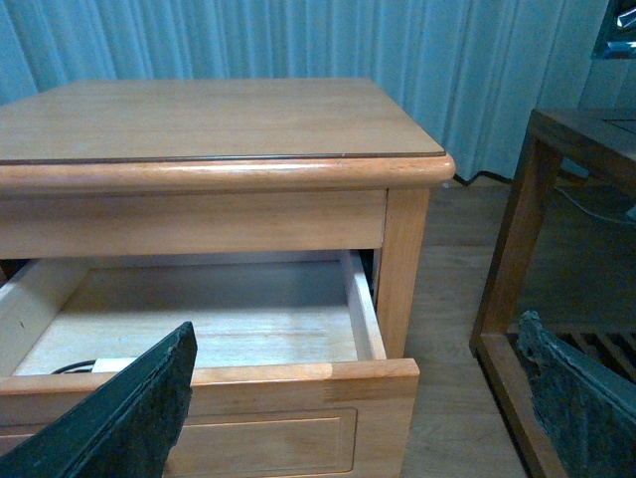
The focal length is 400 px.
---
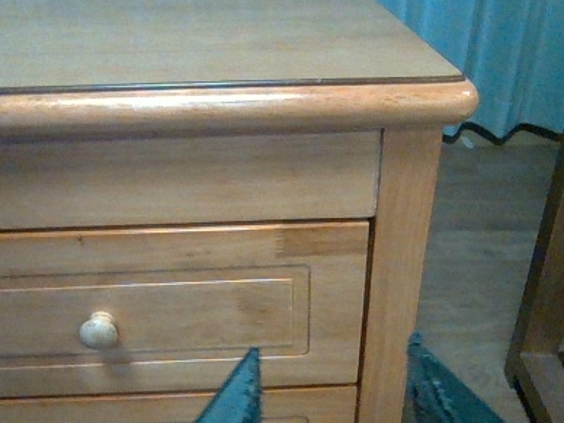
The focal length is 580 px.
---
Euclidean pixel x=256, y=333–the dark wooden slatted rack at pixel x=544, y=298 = 46 cm
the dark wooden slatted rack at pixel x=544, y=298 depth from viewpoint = 72 cm
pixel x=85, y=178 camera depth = 35 cm
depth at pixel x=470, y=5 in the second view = 148 cm
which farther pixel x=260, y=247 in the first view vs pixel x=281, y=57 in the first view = Pixel x=281, y=57 in the first view
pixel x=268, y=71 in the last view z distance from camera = 35 cm
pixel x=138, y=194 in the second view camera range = 36 cm
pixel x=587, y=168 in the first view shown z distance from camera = 46 cm
